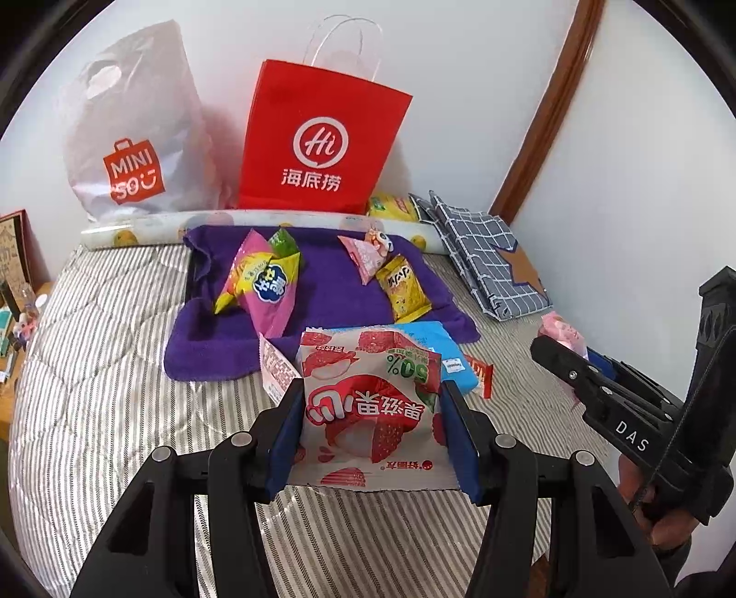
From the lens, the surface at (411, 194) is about 611mm away.
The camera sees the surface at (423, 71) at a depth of 413mm.
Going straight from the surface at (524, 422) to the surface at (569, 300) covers 449mm.
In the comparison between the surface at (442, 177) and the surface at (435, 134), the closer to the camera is the surface at (435, 134).
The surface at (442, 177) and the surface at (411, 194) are 106mm apart.
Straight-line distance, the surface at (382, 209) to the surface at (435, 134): 239mm.
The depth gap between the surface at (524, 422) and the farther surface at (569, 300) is 283mm.
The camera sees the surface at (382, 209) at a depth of 519mm.
